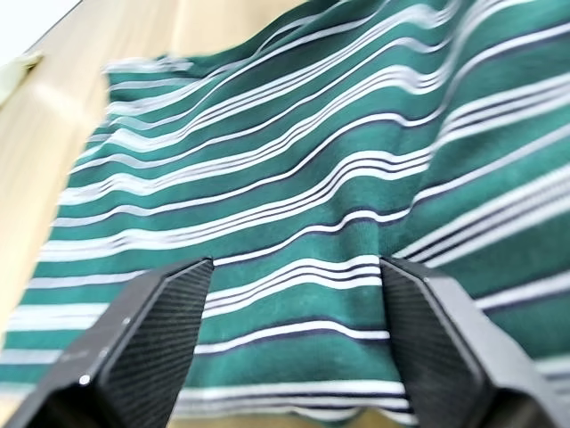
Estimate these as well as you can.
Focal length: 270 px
Query: Which one's further back, pixel 67,335 or pixel 223,255?
Result: pixel 67,335
Query: For pixel 223,223 and pixel 170,329, which is farther from the camera?
Result: pixel 223,223
Query: What depth would a depth sensor at the camera report for pixel 294,309? Answer in centimetres. Leave out the unit.
Result: 9.4
Query: What is the distance between the camera and pixel 544,372? Answer in centimetres. Leave out the unit.
Result: 6.9
Query: What's the depth of pixel 560,15 in this frame? Answer in centimetres. Leave out the unit.
Result: 8.0
